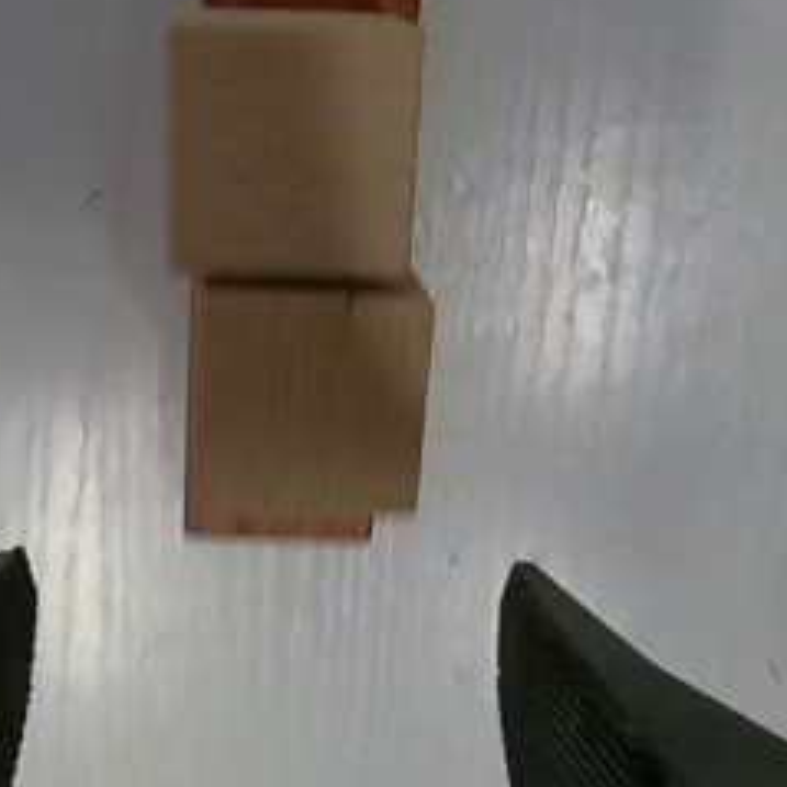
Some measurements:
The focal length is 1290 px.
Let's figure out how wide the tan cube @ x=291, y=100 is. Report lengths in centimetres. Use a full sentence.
For the tan cube @ x=291, y=100, the width is 2.9 cm.
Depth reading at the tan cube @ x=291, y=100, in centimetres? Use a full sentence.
In camera coordinates, the tan cube @ x=291, y=100 has a depth of 14.7 cm.
